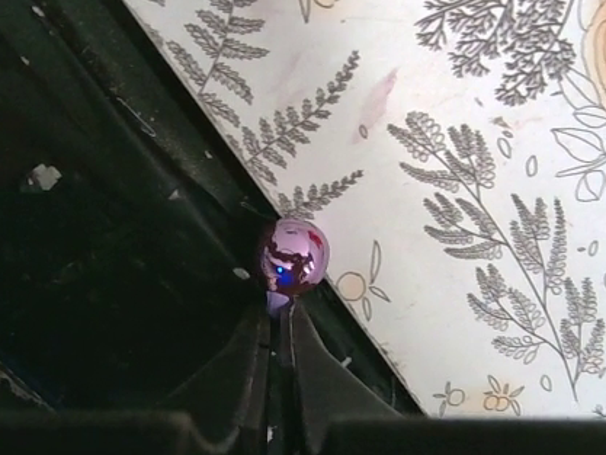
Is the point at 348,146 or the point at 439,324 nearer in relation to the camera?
the point at 348,146

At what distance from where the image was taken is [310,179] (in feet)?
0.464

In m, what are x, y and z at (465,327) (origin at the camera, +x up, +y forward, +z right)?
(-0.029, 0.165, 0.047)

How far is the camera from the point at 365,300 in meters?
0.155

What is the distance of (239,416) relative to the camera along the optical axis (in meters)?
0.077

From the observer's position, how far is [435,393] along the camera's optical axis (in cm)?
17.0

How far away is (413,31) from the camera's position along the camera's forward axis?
5.40 inches

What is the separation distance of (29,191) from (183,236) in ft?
0.121

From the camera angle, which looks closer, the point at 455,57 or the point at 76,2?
the point at 76,2

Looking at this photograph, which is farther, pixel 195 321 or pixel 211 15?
pixel 195 321

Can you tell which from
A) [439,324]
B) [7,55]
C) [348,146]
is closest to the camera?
[7,55]

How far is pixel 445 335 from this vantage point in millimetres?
164

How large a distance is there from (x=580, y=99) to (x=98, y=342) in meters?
0.140

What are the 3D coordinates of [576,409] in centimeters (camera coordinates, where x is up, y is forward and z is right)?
(-5.9, 18.5, 8.8)

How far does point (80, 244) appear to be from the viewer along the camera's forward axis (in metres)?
0.135

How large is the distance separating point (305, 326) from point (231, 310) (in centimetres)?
3.0

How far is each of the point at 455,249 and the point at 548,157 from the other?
3.5 centimetres

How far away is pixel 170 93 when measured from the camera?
13.0 centimetres

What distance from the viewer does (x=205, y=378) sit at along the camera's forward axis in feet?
0.310

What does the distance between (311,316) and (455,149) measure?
58 mm

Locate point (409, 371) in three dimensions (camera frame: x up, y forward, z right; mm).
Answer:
(-42, 165, 31)

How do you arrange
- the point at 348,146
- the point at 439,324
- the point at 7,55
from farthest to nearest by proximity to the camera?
the point at 439,324, the point at 348,146, the point at 7,55

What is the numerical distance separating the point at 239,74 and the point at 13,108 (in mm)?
50
